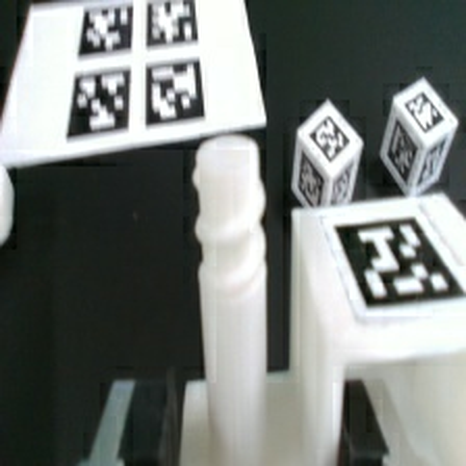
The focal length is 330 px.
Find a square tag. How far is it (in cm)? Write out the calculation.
Location: (100, 100)
Opposite edges: (71, 104), (127, 104)
Size in pixels = 127 − 71 = 56 px
Physical size ≈ 4.4 cm
Distance from the camera = focal length × physical size ÷ size in pixels = 330 × 4.4 ÷ 56 = 25.9 cm
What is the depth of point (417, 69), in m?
0.284
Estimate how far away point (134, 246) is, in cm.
21.2
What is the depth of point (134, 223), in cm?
21.8
